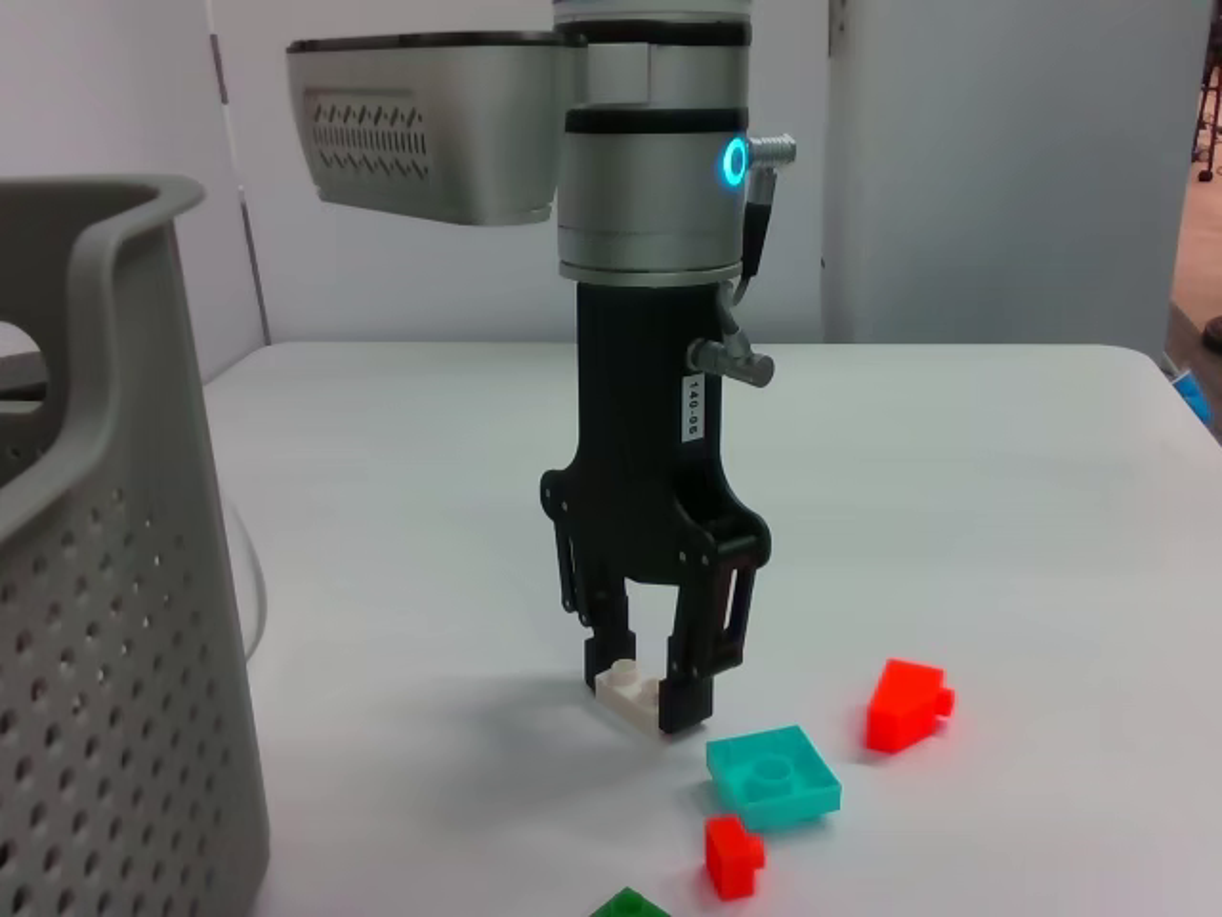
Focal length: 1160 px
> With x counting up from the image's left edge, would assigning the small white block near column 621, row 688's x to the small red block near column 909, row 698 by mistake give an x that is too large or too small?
Too small
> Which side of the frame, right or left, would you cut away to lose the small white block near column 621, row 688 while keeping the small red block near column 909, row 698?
Left
